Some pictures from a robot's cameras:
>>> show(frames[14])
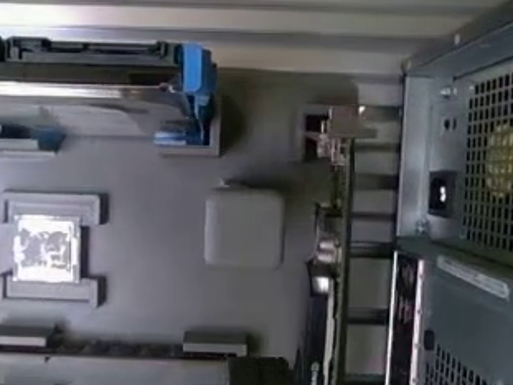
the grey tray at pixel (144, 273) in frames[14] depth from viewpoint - 36.6 cm
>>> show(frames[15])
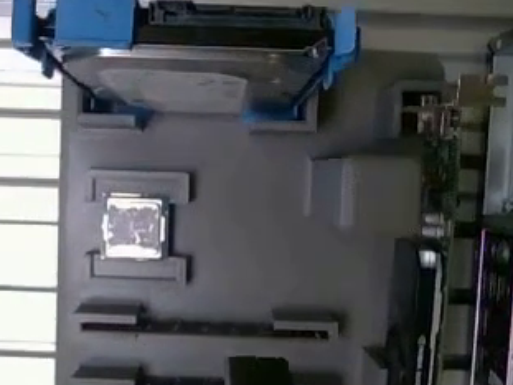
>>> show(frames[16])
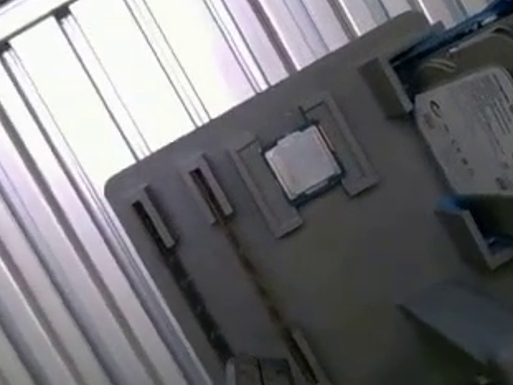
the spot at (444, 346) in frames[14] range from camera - 29.6 cm
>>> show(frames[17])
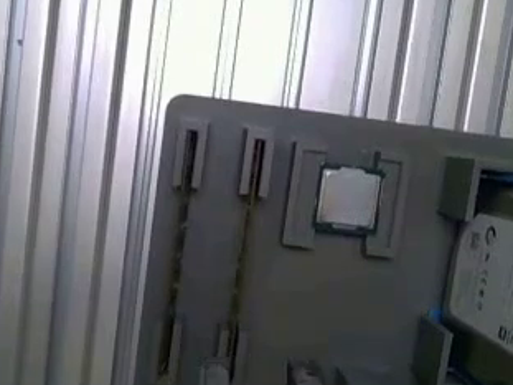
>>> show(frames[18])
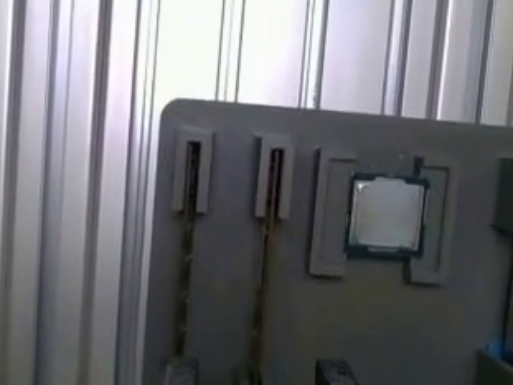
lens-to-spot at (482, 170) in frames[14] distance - 30.0 cm
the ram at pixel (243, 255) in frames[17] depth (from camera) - 36.4 cm
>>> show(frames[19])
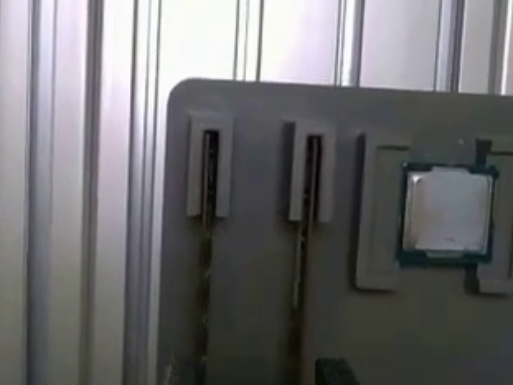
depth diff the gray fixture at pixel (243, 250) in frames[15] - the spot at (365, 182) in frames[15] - 13.2 cm
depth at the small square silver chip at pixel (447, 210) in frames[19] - 24.3 cm
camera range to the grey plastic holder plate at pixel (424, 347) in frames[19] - 25.8 cm
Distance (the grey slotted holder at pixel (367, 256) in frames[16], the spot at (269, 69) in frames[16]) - 11.9 cm
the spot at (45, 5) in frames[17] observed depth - 35.3 cm
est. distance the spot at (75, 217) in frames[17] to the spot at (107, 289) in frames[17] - 4.6 cm
